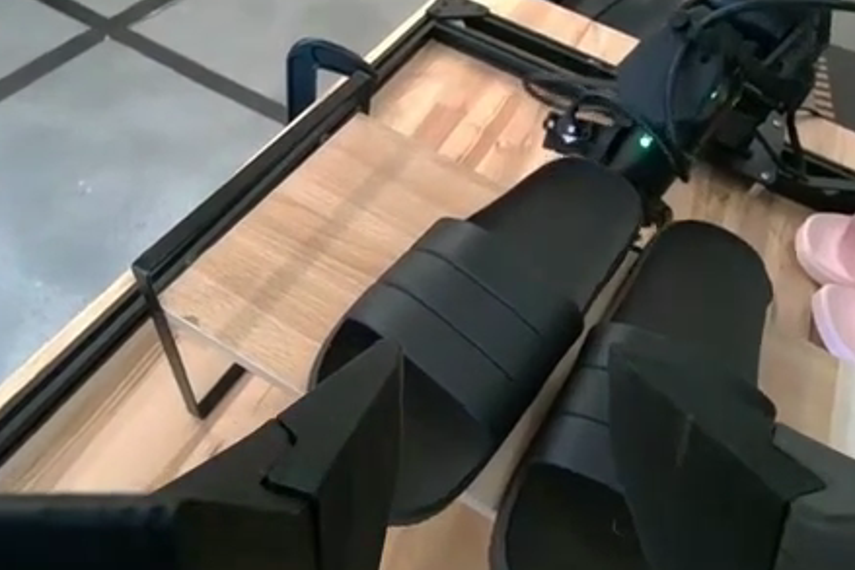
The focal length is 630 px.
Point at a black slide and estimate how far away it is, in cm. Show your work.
Location: (482, 298)
Edge pixels: (394, 266), (544, 378)
Apparent size = √((544 − 394)² + (378 − 266)²) = 187 px
Real size ≈ 9.1 cm
Distance from the camera = focal length × real size ÷ apparent size = 630 × 9.1 ÷ 187 = 30.7 cm
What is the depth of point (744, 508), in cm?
6.5
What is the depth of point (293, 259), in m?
0.364
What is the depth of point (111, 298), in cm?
48.3
